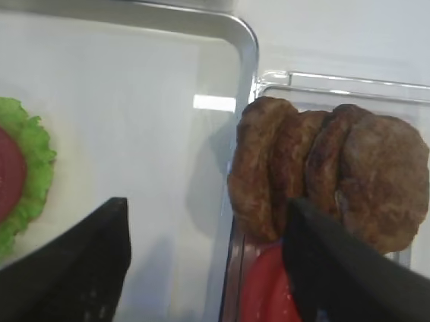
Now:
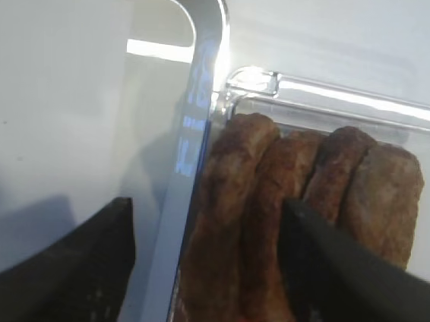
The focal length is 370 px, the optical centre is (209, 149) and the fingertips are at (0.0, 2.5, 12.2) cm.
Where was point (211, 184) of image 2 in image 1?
[242, 128]
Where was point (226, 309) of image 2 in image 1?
[258, 209]
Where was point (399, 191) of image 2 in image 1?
[383, 138]
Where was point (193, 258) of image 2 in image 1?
[233, 172]
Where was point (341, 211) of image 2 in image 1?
[339, 153]
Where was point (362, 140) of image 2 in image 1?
[356, 110]
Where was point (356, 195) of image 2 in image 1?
[349, 142]
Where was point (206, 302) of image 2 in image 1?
[241, 196]
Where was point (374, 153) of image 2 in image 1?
[366, 118]
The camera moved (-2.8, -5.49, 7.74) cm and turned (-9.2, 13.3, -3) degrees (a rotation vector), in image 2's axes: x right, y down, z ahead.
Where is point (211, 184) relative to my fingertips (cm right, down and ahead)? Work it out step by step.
Same point in image 1: (242, 128)
Lens distortion: small
Corrected for the turn = (242, 128) rotated by (9.2, -13.3, 3) degrees = (158, 66)
Shift in y = 66 - 184 = -118 px
Pixels from centre = 66 - 149 = -83 px
Depth = (focal length * move down - pixels from centre * move ahead) / shift = (370 * (-5.49) - (-83) * 7.74) / (-118) = (-2031.3 - (-642.42)) / (-118) = -1388.88 / (-118) = 11.8 cm
Right of the camera = (x - centre x) * depth / focal length = (211 - 209) * 11.8 / 370 = 0.1 cm
Down from the camera = (y - centre y) * depth / focal length = (184 - 149) * 11.8 / 370 = 1.1 cm
Offset = (right, down, depth) - fingertips = (0.1, 1.1, 11.8) - (0.0, 2.5, 12.2) = (0.1, -1.4, -0.4) cm
Between the fingers? maybe
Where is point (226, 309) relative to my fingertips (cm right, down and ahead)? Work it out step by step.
Same point in image 1: (258, 209)
Lens distortion: small
Corrected for the turn = (258, 209) rotated by (9.2, -13.3, 3) degrees = (170, 149)
Shift in y = 149 - 309 = -160 px
Pixels from centre = 149 - 149 = 0 px
Depth = (focal length * move down - pixels from centre * move ahead) / shift = (370 * (-5.49) - 0 * 7.74) / (-160) = (-2031.3 - 0) / (-160) = -2031.3 / (-160) = 12.7 cm
Right of the camera = (x - centre x) * depth / focal length = (226 - 209) * 12.7 / 370 = 0.6 cm
Down from the camera = (y - centre y) * depth / focal length = (309 - 149) * 12.7 / 370 = 5.5 cm
Offset = (right, down, depth) - fingertips = (0.6, 5.5, 12.7) - (0.0, 2.5, 12.2) = (0.6, 3.0, 0.5) cm
Between the fingers? no
